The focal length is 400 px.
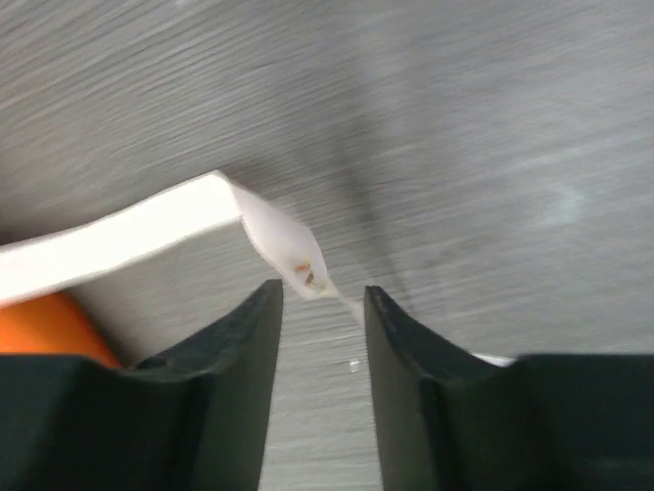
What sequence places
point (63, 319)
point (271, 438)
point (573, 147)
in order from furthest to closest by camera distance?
point (271, 438) → point (63, 319) → point (573, 147)

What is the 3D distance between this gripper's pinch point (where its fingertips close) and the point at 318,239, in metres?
0.05

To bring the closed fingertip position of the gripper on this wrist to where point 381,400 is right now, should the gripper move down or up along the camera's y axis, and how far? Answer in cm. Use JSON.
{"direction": "down", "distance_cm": 2.1}

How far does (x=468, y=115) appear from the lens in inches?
6.52

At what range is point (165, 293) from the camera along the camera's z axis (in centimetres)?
22.8

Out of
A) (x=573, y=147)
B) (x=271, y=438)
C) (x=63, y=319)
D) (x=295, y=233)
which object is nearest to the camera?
(x=573, y=147)

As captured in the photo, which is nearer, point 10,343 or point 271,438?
point 10,343

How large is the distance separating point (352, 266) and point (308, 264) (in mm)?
22

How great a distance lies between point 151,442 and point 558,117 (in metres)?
0.18

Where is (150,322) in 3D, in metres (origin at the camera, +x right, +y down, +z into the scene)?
(-0.106, 0.046, 0.237)

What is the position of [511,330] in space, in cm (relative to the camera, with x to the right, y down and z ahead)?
(8.9, 4.2, 19.5)

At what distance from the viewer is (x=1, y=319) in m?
0.20

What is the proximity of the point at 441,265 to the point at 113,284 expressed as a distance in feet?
0.61

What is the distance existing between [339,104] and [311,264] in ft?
0.25

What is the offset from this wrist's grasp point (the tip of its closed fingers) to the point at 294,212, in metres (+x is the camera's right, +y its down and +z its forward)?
(-0.014, -0.034, 0.046)

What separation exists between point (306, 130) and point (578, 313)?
0.500 feet

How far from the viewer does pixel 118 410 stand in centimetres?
4.1

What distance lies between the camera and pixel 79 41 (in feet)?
0.61

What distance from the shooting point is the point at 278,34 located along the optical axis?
16.9 centimetres

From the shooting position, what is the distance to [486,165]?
17.1 cm

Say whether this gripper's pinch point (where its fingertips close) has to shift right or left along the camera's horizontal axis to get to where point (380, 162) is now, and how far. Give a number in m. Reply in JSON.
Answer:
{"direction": "right", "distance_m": 0.026}

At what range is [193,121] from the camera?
19.0cm

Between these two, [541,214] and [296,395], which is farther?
[296,395]

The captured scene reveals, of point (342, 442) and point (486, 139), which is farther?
point (342, 442)

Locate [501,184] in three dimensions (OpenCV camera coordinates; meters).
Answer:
(0.075, -0.026, 0.172)

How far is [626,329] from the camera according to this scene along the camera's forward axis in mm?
183
